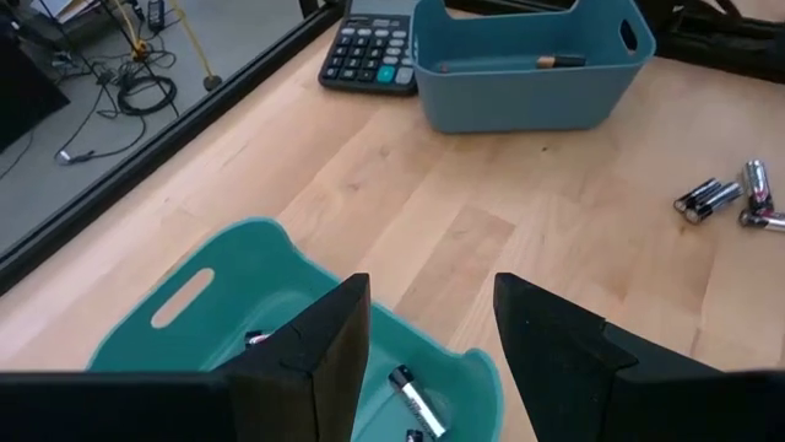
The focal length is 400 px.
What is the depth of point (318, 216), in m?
0.358
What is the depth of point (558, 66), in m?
0.427
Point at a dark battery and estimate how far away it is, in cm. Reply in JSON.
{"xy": [753, 172], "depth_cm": 32.7}
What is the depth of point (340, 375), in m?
0.079
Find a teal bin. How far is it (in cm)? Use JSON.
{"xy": [486, 90], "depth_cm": 34.2}
